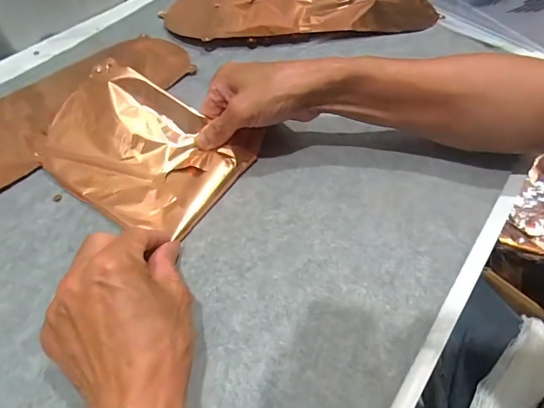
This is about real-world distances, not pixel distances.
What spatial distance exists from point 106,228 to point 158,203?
0.160 ft

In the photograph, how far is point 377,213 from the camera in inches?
14.11

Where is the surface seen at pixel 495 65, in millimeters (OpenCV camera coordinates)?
(197, -122, 339)

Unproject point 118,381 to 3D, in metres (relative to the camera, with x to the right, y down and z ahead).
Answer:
(-0.082, 0.095, 0.208)

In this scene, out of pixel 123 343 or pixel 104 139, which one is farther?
pixel 104 139

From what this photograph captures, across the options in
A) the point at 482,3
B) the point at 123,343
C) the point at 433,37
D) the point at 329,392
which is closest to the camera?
the point at 123,343

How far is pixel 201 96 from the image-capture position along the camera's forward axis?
454 millimetres

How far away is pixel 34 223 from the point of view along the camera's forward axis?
341 millimetres

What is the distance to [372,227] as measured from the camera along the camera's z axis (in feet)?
1.144

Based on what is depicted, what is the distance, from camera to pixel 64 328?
0.740 feet

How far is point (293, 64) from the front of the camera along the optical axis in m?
0.338

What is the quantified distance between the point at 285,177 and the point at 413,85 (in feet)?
0.464

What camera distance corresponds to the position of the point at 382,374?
0.910ft

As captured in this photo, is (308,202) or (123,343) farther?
(308,202)

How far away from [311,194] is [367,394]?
17.7 centimetres

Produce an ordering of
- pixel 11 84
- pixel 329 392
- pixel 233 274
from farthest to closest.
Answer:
pixel 11 84 → pixel 233 274 → pixel 329 392

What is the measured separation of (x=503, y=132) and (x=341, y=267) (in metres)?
0.195

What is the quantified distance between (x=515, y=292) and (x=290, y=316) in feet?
1.758

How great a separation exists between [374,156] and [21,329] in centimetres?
34.5

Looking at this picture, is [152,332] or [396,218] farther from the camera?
[396,218]

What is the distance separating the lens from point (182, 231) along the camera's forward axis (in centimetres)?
34.1

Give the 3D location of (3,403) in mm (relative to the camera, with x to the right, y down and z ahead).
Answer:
(-178, 132, 257)

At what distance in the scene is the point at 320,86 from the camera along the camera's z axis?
1.078ft
